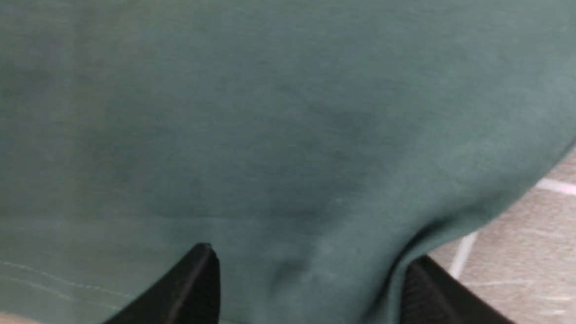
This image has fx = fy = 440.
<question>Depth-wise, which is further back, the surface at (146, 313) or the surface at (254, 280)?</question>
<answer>The surface at (254, 280).</answer>
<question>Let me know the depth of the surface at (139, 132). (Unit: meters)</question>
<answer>0.112 meters.</answer>
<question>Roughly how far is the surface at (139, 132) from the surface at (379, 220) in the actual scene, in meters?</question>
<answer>0.064 meters.</answer>
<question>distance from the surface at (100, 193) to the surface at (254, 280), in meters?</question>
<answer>0.048 meters.</answer>
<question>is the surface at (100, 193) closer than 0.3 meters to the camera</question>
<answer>Yep.</answer>
